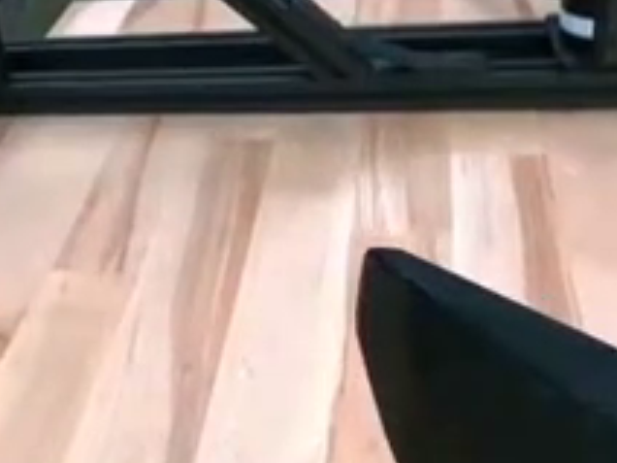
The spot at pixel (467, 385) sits nine centimetres from the camera.
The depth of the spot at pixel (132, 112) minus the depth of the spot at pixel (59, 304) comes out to fourteen centimetres.
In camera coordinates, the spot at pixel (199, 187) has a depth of forty-eight centimetres.
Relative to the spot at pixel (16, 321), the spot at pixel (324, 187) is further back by eight centimetres.
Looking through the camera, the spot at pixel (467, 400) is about nine centimetres away.
